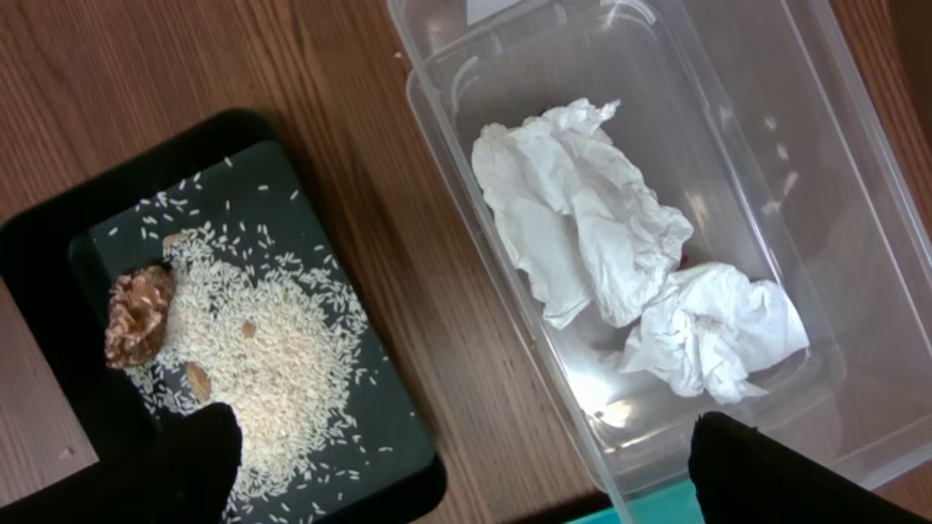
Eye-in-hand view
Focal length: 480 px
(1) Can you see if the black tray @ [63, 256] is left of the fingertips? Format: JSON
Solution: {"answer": true}
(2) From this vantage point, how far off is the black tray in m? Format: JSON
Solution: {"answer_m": 0.313}
